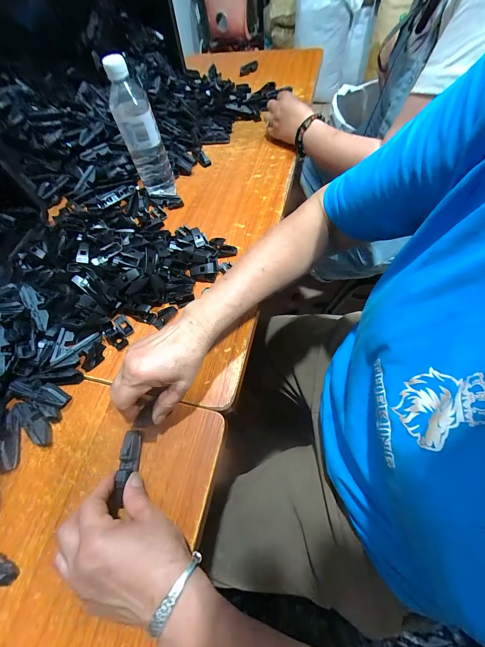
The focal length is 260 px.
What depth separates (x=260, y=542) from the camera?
0.349m

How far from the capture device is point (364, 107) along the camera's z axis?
0.991m

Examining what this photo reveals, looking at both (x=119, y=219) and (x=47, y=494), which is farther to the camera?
(x=119, y=219)

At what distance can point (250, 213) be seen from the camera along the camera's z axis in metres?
0.501

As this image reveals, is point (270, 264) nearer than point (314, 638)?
Yes

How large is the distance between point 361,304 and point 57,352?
2.712 ft

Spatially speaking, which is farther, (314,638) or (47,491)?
(314,638)

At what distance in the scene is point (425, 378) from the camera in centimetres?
20.1

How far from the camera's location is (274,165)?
1.884ft

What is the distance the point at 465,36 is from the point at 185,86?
2.241 ft

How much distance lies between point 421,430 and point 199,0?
110.42 inches

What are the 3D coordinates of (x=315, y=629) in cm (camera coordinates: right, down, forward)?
(13.2, 54.9, 45.7)

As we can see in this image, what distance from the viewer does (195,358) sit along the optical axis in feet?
0.924

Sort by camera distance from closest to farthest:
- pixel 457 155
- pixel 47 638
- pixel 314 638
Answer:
pixel 457 155 → pixel 47 638 → pixel 314 638

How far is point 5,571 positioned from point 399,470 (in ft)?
1.291

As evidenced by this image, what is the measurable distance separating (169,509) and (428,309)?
1.063 ft

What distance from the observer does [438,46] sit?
34.9cm

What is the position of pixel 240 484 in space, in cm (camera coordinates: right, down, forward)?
(-0.3, 26.3, 41.8)

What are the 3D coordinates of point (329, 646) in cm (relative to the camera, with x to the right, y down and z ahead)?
(15.0, 55.4, 43.8)

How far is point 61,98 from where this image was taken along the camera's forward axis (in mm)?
674

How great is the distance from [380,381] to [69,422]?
378mm

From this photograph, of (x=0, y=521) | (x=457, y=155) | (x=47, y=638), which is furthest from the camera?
(x=0, y=521)

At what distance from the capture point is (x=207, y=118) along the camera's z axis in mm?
657
